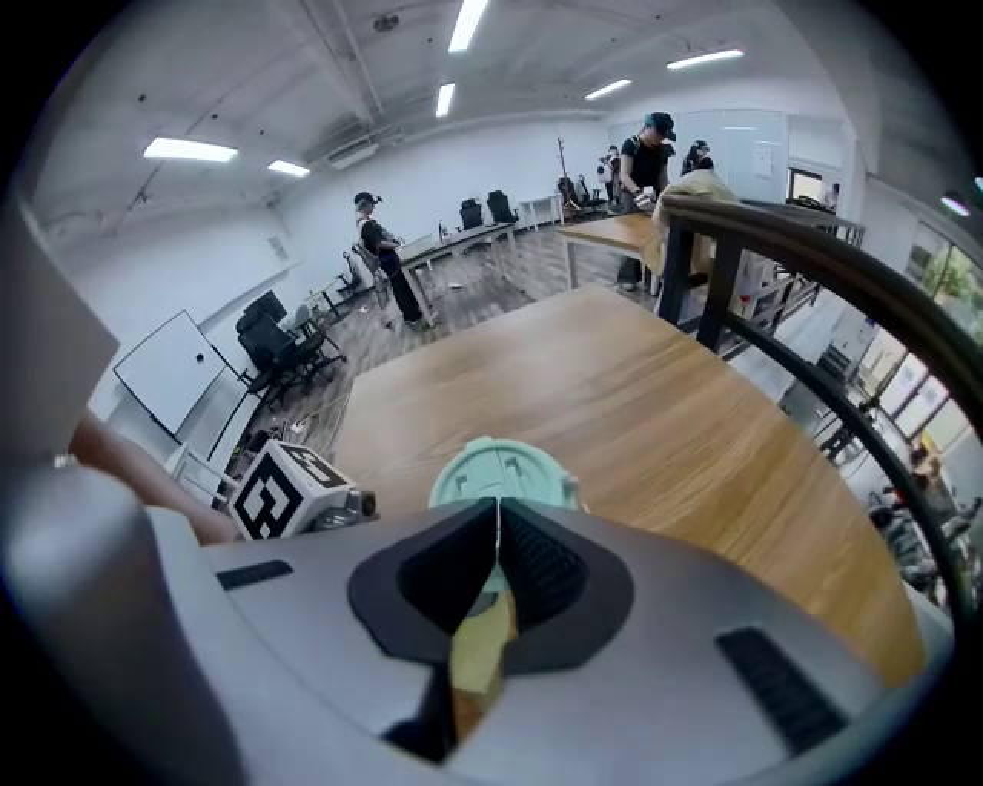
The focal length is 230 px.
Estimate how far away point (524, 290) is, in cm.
252.7
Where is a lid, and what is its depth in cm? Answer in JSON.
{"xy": [499, 468], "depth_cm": 14.8}
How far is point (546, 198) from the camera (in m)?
4.291
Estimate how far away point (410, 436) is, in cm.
41.8
